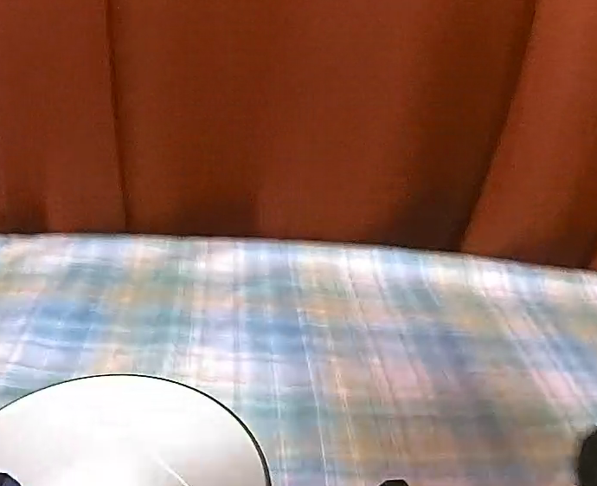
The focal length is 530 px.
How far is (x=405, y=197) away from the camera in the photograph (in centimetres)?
64.4

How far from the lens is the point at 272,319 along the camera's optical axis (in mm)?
489

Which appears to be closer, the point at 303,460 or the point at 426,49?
the point at 303,460

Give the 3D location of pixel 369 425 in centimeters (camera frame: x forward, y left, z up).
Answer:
(37.9, -5.6, -13.3)

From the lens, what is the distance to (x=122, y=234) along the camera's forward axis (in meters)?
0.599

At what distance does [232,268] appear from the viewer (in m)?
0.565

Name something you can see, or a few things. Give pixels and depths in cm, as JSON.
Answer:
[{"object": "plaid-covered table", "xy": [403, 340], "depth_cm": 49.1}]

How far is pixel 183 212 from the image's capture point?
618mm

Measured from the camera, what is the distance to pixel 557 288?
2.125 feet

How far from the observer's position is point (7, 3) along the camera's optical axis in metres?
0.480

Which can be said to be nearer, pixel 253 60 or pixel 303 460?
pixel 303 460

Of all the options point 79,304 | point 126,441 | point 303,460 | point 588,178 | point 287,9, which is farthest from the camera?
point 588,178

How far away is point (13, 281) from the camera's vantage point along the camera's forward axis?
486 mm

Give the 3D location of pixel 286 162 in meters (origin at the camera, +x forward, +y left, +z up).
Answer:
(0.608, 0.011, 0.092)

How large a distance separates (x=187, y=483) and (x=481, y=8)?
559 mm

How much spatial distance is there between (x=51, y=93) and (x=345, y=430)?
0.451m

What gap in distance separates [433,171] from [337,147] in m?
0.122

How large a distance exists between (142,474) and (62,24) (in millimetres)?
475
